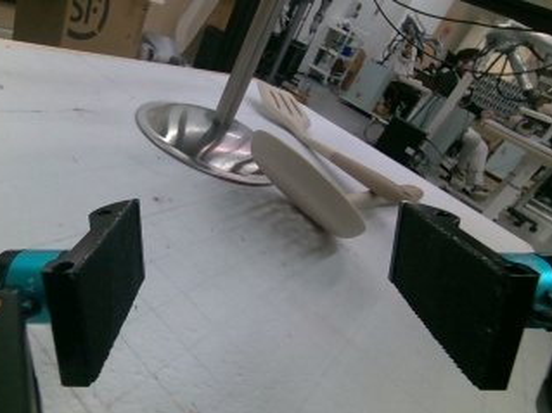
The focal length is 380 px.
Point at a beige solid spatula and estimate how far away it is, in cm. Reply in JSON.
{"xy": [308, 189], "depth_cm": 23.2}
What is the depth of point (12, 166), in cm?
20.7
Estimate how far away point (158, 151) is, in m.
0.29
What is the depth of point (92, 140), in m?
0.27
